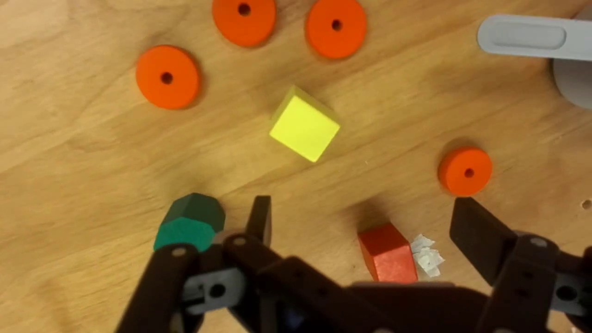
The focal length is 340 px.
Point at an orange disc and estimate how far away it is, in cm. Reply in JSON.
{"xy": [455, 172], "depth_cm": 24.3}
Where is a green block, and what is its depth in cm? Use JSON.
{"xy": [190, 221], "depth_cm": 19.7}
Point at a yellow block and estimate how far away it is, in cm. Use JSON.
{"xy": [305, 126], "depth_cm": 19.9}
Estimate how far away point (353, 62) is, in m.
0.22
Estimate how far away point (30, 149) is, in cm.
21.0
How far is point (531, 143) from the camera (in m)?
0.26
